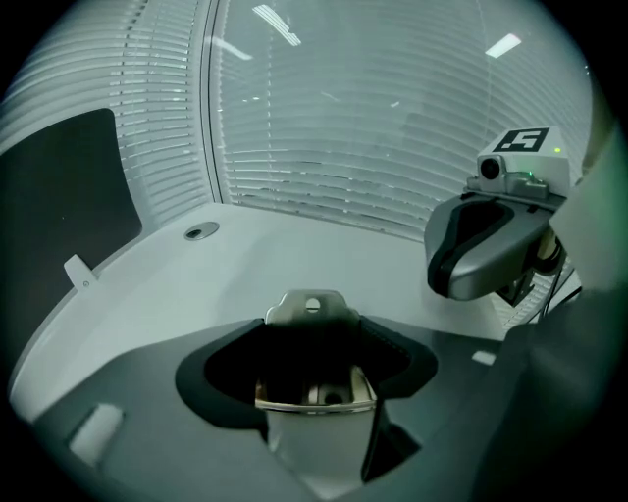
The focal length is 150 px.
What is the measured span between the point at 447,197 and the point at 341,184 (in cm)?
21.8

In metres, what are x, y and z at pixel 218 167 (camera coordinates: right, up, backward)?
(-0.278, 0.239, -0.353)

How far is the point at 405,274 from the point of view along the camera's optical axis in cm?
17.5

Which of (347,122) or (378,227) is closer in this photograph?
(347,122)

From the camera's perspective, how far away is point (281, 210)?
14.85 inches

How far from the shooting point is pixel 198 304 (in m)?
0.137

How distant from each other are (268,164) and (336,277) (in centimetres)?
31.1

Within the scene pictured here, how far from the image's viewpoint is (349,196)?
30.1 centimetres

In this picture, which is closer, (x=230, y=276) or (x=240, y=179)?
(x=230, y=276)

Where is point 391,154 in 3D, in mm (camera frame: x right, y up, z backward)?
(141, 175, -227)

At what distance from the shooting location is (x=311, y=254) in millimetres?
204

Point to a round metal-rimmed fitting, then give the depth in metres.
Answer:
[201, 230], 0.253 metres

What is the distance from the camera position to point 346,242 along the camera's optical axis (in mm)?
225

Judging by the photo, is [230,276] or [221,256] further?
[221,256]

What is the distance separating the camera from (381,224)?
306mm

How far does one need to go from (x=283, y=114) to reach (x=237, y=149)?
6.08 inches

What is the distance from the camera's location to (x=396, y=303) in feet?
0.470

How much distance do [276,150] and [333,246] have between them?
0.847ft
